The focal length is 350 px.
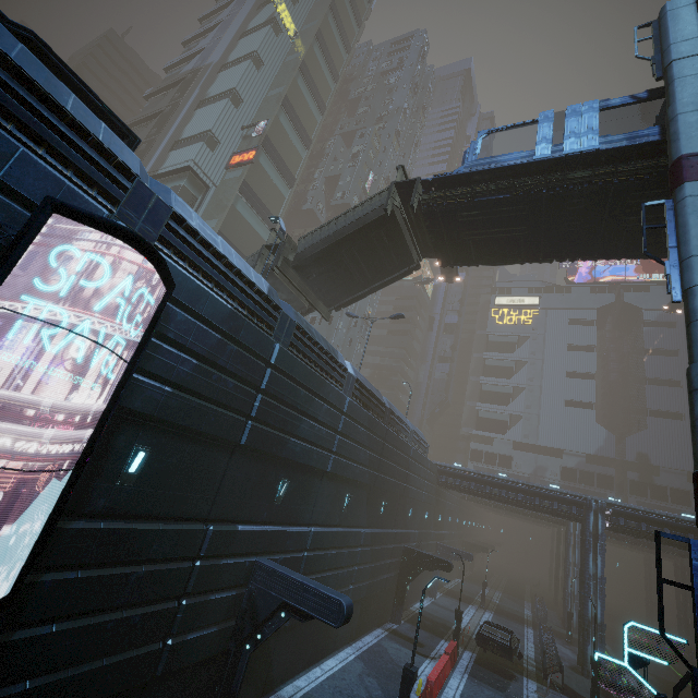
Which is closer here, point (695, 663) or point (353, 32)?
point (695, 663)

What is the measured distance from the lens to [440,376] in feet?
249

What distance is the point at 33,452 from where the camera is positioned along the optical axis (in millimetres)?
6609

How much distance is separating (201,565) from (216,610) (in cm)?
185

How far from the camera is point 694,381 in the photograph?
26.1 feet

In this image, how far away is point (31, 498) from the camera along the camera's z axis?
6.62m

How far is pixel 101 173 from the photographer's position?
25.2 feet

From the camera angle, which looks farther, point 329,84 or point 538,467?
point 538,467

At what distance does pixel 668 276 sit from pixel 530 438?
6734 cm

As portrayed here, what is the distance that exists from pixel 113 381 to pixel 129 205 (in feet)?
13.2

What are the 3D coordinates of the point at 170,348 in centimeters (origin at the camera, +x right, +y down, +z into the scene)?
(-446, -1, 873)

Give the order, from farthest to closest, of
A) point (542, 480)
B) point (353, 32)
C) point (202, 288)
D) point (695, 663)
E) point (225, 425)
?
1. point (542, 480)
2. point (353, 32)
3. point (695, 663)
4. point (225, 425)
5. point (202, 288)

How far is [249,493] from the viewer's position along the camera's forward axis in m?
11.8

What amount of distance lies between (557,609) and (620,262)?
222 feet

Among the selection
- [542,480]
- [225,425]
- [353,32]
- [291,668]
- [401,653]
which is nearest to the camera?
[225,425]

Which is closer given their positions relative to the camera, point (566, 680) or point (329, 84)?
point (566, 680)

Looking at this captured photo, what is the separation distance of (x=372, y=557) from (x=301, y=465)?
11110mm

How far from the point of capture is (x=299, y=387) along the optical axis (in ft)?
44.6

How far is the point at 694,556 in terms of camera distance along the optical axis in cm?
687

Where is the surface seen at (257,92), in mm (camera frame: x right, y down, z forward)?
(-9549, -26931, 36594)

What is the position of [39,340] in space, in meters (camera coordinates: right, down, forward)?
(-5.74, -0.15, 6.48)

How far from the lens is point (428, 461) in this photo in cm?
3102

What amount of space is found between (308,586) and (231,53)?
5019 centimetres
